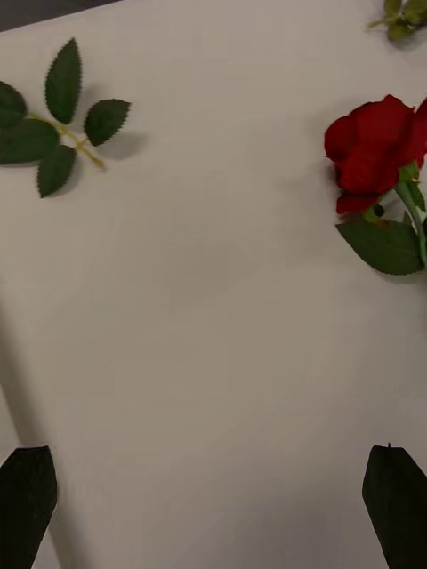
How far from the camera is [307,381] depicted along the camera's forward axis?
10.57 inches

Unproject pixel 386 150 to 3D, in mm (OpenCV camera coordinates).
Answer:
(119, -92, 236)

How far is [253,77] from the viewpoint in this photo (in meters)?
0.315

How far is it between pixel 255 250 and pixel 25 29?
278 millimetres

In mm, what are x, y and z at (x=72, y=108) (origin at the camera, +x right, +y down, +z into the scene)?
(-110, -140, 273)

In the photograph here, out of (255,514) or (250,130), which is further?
(250,130)

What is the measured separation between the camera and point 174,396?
0.257 meters

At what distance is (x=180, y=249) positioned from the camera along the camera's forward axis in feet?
0.913

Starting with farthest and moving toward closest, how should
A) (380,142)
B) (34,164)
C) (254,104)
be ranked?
(254,104) → (34,164) → (380,142)

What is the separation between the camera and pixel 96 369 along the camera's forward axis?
0.255 m

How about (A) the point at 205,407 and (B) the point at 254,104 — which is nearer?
(A) the point at 205,407

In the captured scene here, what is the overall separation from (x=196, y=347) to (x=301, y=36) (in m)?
0.307

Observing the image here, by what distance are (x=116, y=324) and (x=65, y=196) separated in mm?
110

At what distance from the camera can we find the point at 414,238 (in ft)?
0.868

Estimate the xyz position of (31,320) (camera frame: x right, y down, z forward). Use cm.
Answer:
(-13.3, 2.7, 25.7)

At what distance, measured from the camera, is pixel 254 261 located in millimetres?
282

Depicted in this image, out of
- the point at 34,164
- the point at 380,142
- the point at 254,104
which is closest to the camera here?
the point at 380,142

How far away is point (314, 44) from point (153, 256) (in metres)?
0.258

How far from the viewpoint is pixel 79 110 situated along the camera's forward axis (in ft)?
0.957

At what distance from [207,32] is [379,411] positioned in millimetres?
362

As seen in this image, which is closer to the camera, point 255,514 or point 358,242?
point 255,514

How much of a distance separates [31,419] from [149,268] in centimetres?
13.7

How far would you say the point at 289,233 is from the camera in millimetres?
290
